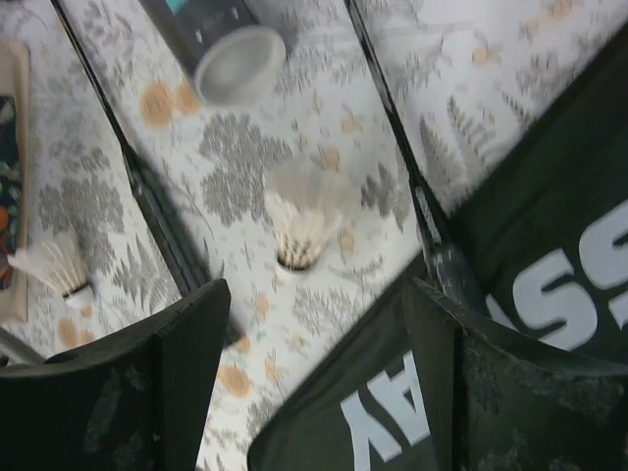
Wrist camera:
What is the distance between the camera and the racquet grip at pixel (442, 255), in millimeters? Around 215 millimeters.
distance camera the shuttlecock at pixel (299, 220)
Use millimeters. Around 226 millimeters.
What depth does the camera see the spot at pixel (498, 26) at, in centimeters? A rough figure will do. Around 21 centimeters.
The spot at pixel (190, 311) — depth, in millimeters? Around 109 millimeters.
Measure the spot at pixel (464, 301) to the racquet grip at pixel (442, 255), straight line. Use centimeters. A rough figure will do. Around 3 centimeters.
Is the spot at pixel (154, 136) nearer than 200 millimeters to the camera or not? No.
